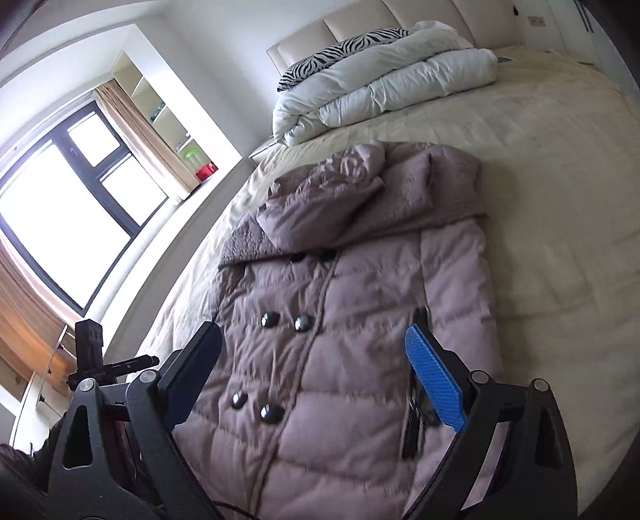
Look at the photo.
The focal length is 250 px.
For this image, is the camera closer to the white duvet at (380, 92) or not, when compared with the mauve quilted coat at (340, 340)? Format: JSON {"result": false}
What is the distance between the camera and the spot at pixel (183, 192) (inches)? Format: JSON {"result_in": 82.9}
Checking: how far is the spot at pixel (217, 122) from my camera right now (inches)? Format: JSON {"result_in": 66.6}
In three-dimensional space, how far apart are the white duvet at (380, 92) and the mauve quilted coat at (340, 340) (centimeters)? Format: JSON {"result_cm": 84.1}
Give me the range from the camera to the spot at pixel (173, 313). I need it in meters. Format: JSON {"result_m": 0.549}
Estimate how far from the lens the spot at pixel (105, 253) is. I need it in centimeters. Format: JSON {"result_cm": 163.7}
